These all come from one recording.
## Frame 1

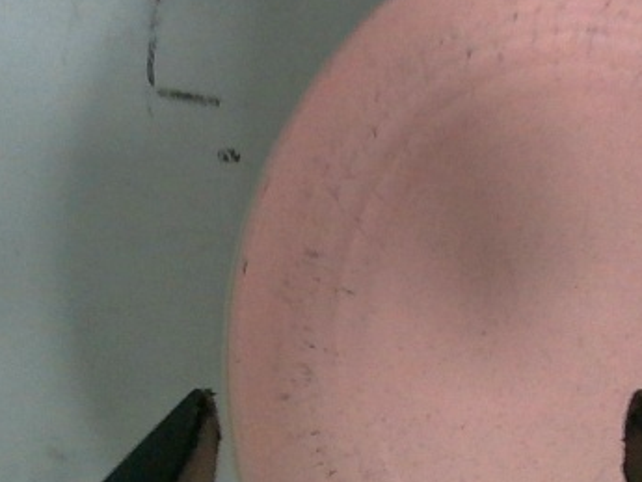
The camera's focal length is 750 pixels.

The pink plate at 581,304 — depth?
20.7 centimeters
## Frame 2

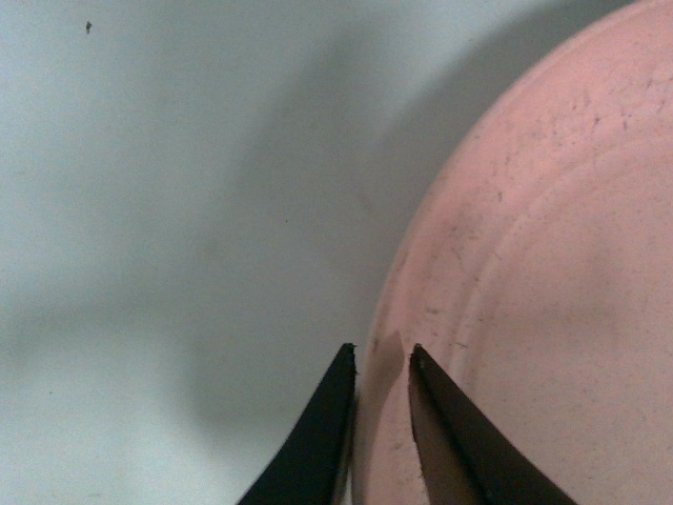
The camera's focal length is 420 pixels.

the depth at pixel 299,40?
11.4 centimeters
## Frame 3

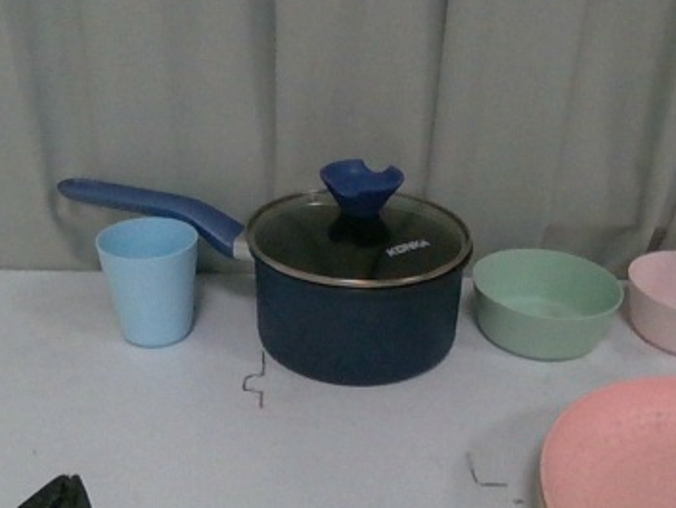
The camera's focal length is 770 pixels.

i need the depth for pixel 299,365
56.8 centimeters
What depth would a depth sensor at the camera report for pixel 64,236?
68.2 centimeters
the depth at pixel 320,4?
56.7 centimeters
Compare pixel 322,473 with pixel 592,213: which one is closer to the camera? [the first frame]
pixel 322,473
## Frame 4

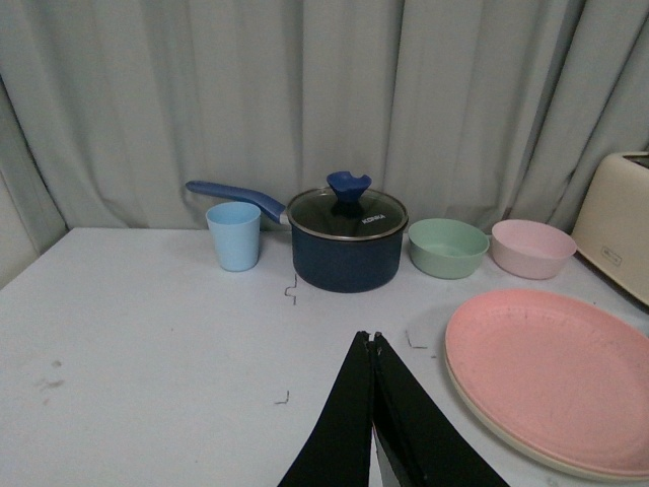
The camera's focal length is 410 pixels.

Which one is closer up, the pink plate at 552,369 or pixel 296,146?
the pink plate at 552,369
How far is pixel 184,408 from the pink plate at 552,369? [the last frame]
38.3 centimeters
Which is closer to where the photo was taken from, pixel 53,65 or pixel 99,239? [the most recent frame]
pixel 53,65
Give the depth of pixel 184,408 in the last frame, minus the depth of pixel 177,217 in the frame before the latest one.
-22.7 centimeters
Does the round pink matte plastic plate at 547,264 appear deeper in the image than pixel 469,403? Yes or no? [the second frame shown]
yes
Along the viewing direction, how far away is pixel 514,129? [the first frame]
20.6 centimeters
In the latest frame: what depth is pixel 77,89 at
55.2 centimeters
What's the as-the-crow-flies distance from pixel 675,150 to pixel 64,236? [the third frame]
52.5 centimeters
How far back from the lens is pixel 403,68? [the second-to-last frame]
59.8 centimeters
